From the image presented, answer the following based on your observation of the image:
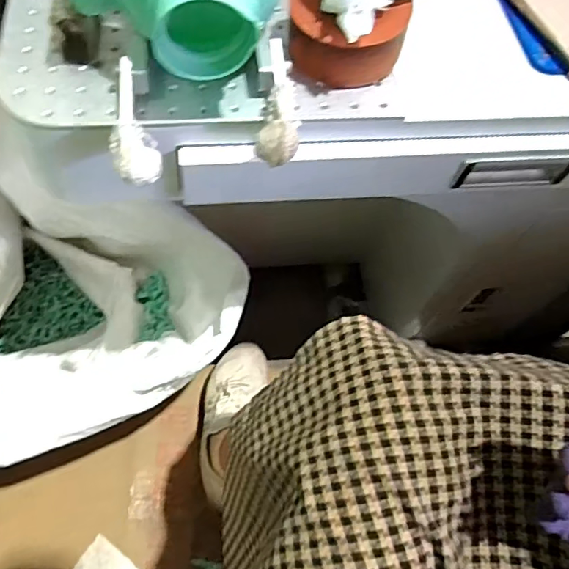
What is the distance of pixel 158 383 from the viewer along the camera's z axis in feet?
2.240

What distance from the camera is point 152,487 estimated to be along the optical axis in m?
0.811

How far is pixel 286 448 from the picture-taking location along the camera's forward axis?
1.491 feet

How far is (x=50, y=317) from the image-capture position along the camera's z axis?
3.168ft

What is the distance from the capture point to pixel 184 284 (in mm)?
892

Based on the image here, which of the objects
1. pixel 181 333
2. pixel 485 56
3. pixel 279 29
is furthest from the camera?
pixel 181 333

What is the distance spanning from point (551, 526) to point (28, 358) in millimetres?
739

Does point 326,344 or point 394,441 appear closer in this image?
point 394,441

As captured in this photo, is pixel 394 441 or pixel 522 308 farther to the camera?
pixel 522 308

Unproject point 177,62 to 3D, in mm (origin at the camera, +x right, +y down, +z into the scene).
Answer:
(-77, -158, 365)

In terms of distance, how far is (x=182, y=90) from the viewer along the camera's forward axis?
429 millimetres

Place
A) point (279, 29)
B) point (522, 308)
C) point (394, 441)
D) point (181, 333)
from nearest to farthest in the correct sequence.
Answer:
point (394, 441)
point (279, 29)
point (181, 333)
point (522, 308)

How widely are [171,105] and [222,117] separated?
0.144ft

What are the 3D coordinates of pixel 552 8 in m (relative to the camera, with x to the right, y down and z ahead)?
(0.244, -0.256, 0.504)

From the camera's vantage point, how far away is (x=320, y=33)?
40.9cm

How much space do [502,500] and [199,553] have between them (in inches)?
19.86

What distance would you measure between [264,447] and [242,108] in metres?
0.295

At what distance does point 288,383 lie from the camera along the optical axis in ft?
1.655

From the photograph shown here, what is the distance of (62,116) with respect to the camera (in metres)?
0.407

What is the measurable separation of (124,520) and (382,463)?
571mm

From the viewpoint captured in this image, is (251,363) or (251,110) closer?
(251,110)

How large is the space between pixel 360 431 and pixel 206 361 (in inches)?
12.37

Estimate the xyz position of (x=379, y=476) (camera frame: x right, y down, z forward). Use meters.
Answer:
(0.063, 0.132, 0.395)
